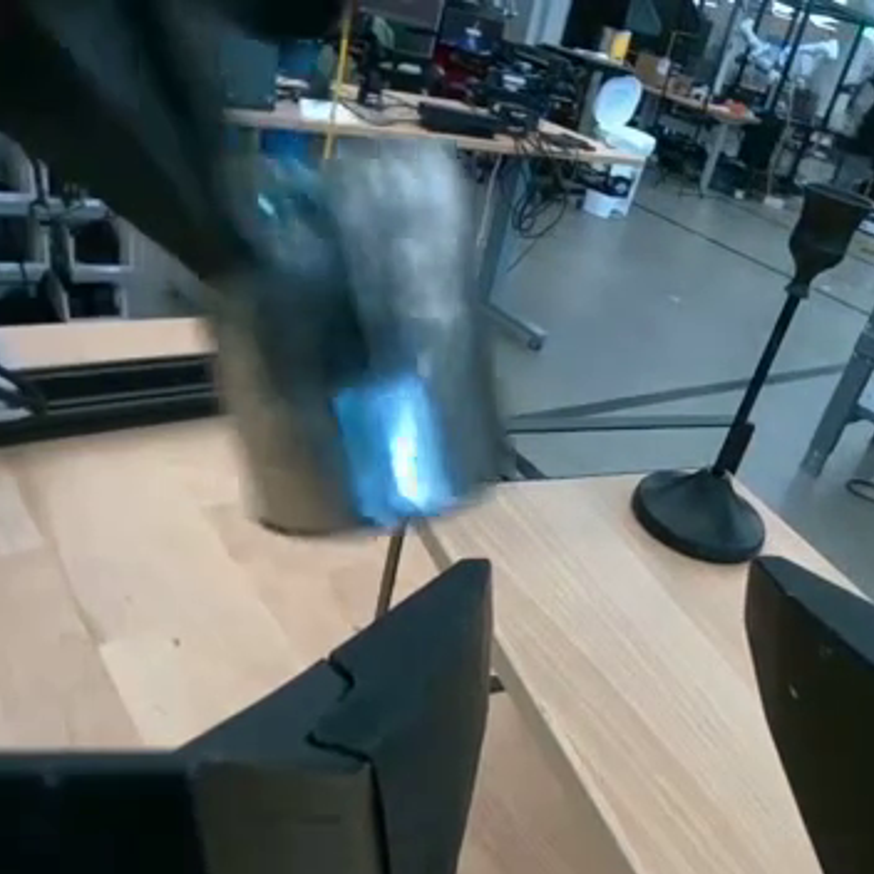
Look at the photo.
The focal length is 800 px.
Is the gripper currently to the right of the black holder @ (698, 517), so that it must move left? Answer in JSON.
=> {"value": false}
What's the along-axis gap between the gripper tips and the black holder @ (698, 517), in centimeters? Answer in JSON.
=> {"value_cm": 25.6}
